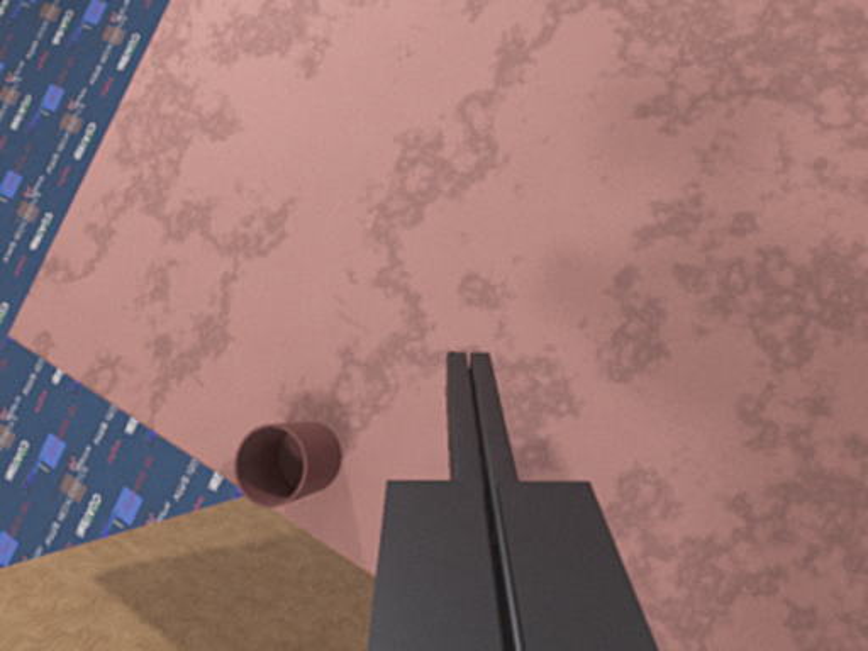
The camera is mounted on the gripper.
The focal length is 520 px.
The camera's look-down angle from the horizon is 73°.
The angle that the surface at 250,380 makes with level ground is 0°.
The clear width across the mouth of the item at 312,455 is 3.6 cm.
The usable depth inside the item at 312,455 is 3.7 cm.
